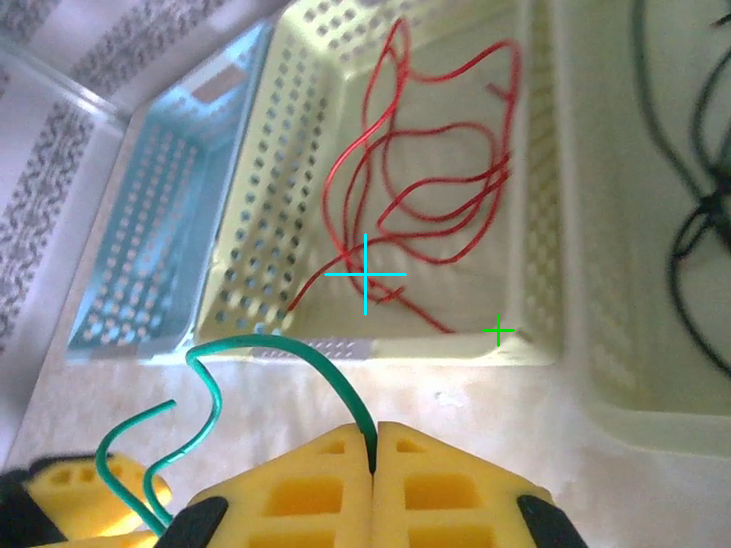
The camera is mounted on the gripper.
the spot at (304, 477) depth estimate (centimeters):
7.0
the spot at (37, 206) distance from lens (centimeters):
73.8
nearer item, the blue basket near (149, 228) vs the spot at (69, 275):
blue basket near (149, 228)
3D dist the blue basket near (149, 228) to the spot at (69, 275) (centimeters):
40.7
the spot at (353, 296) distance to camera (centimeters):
32.0
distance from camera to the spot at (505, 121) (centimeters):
28.9
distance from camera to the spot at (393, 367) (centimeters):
28.3
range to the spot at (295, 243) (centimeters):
35.7
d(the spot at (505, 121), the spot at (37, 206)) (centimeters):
77.9
